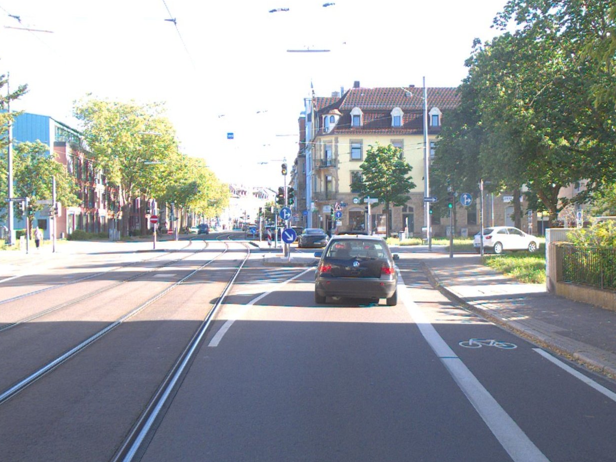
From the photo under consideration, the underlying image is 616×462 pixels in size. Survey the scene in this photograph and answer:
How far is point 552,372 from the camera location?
884 cm

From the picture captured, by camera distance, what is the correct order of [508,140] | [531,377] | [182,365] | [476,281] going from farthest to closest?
1. [508,140]
2. [476,281]
3. [182,365]
4. [531,377]

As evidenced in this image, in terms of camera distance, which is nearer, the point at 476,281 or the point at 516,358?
the point at 516,358

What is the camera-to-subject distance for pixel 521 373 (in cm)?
875

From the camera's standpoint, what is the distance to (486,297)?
57.8ft

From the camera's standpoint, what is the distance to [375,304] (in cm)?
1668

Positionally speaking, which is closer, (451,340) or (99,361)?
(99,361)

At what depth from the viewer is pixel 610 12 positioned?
7.86 meters

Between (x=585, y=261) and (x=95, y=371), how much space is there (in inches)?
416

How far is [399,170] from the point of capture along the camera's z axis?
254 feet

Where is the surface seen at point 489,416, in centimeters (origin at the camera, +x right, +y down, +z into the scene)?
(151, 148, 671)

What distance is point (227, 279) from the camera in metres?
24.1

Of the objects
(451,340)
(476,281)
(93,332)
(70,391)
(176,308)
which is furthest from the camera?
(476,281)

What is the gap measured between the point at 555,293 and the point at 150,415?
41.4 feet

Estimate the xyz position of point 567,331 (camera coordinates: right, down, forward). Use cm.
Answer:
(381, 141, 1172)

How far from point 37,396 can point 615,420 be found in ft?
17.0

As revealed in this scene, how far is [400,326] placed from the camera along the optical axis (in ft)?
42.3

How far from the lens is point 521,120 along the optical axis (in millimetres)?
23689

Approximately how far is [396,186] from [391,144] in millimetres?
4202

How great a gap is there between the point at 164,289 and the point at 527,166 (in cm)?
1265

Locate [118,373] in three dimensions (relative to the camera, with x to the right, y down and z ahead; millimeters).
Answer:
(-1960, 1415, 8518)

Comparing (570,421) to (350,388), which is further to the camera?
(350,388)

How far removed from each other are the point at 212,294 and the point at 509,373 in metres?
10.7
